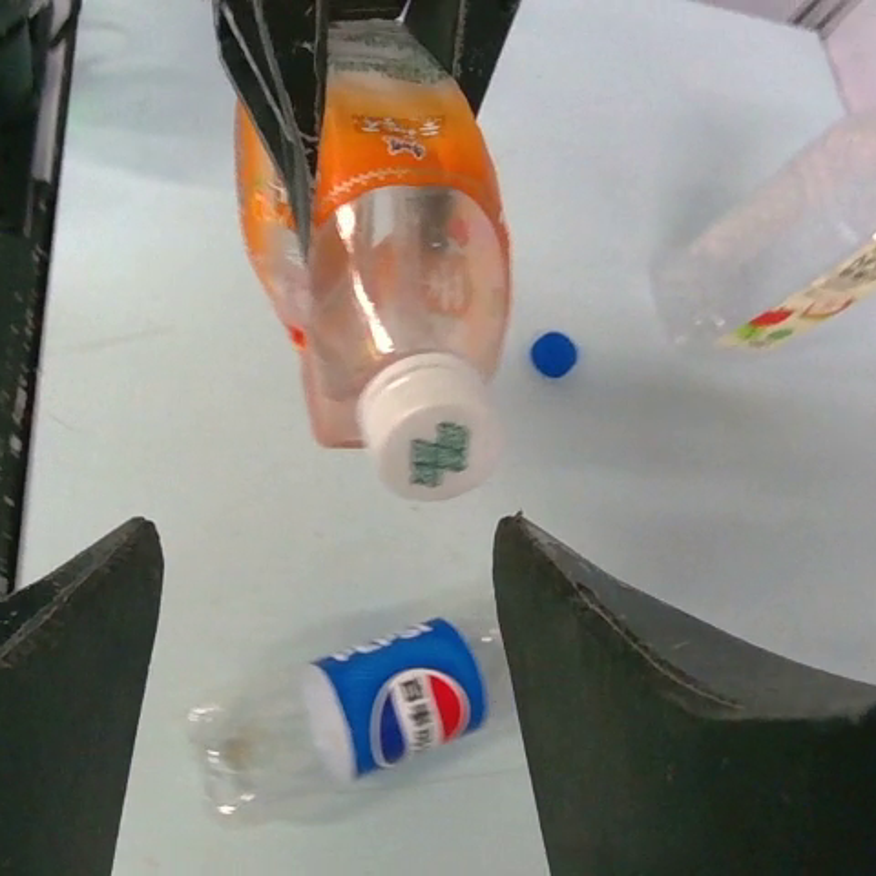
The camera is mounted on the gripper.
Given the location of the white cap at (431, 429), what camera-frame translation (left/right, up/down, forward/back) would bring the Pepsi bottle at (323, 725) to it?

right 24mm / up 135mm / back 199mm

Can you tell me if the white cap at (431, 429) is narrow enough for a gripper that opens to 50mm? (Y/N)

Y

